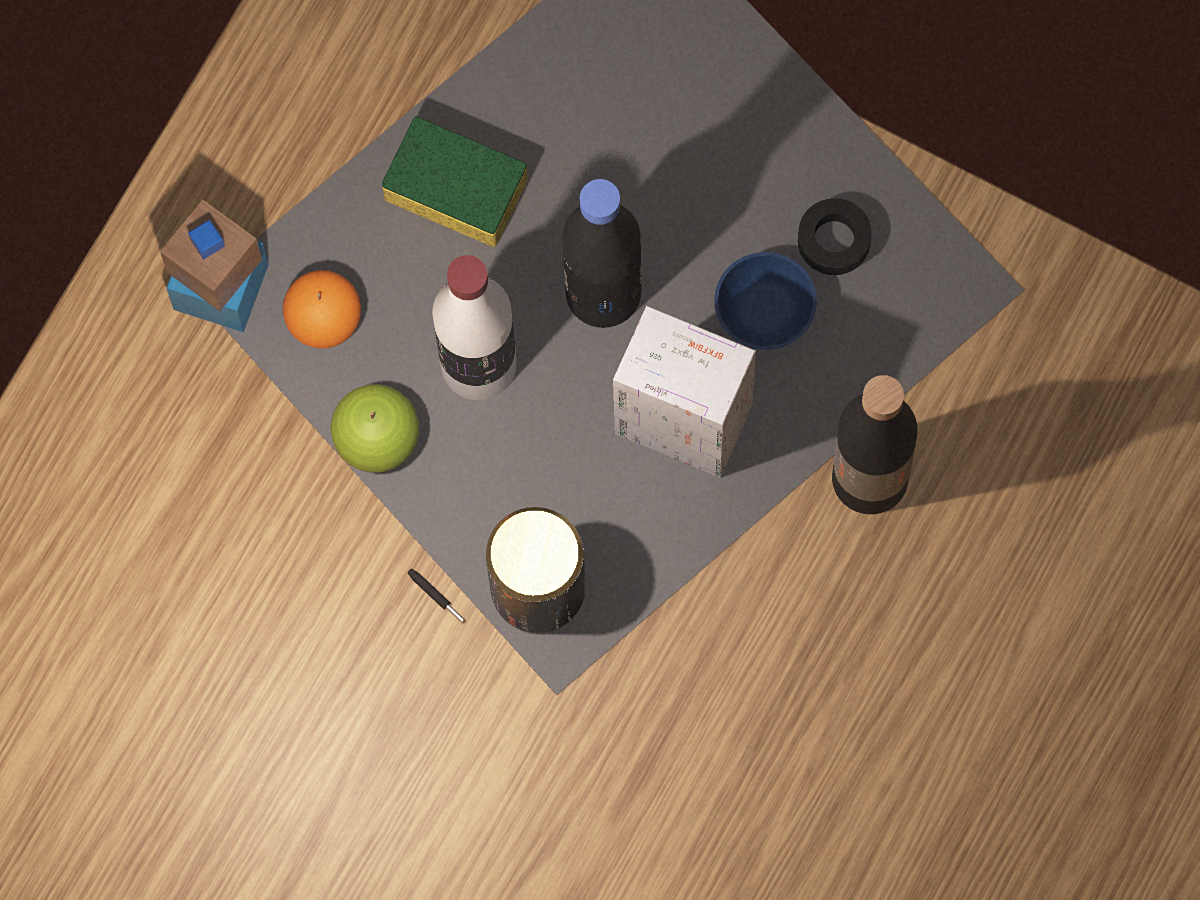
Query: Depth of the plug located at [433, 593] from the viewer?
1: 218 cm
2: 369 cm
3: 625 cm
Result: 2
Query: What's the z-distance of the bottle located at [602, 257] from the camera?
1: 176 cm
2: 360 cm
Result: 2
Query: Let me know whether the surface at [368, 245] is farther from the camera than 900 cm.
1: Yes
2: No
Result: 2
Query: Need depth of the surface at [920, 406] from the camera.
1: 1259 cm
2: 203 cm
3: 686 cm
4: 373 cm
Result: 4
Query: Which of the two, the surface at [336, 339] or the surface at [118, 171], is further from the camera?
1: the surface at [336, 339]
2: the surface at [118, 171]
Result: 2
